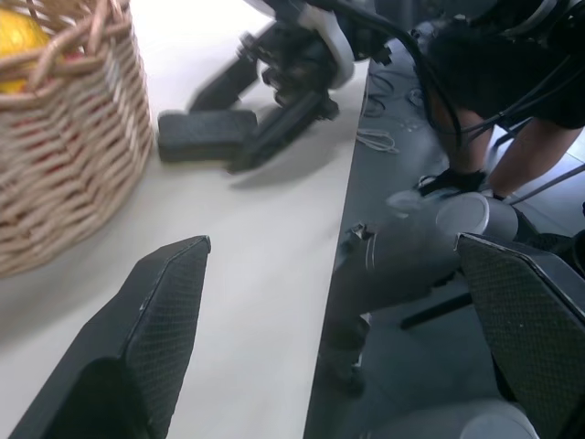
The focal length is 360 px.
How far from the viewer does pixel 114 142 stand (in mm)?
185

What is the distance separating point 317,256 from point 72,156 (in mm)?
135

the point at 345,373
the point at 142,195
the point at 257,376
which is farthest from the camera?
the point at 345,373

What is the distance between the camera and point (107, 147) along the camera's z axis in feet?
0.593

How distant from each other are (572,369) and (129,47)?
0.206 metres

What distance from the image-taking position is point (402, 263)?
17.37 inches

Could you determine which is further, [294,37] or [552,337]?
[294,37]

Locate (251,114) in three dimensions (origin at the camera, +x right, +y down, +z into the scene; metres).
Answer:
(-0.029, -0.076, 0.258)

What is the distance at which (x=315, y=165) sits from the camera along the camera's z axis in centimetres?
25.4

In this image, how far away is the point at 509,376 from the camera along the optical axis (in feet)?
0.253

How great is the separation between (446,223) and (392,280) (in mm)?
101

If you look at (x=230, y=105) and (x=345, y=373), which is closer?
(x=230, y=105)

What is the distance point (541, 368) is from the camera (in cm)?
6.8

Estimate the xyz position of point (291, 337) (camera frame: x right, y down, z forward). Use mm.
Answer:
(-1, 58, 179)

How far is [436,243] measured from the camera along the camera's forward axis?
16.15 inches

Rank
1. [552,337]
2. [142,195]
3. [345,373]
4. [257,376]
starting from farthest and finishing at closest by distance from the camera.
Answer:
[345,373] > [142,195] > [257,376] > [552,337]

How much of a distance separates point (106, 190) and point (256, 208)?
3.34 inches

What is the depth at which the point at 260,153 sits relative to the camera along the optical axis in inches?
9.39

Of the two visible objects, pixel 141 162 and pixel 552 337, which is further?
pixel 141 162

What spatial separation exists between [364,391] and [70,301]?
2.872 ft

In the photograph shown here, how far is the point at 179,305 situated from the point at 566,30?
0.381m

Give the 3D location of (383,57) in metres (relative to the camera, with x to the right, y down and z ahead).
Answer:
(0.068, -0.123, 0.269)

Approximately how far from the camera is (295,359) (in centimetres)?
17.2
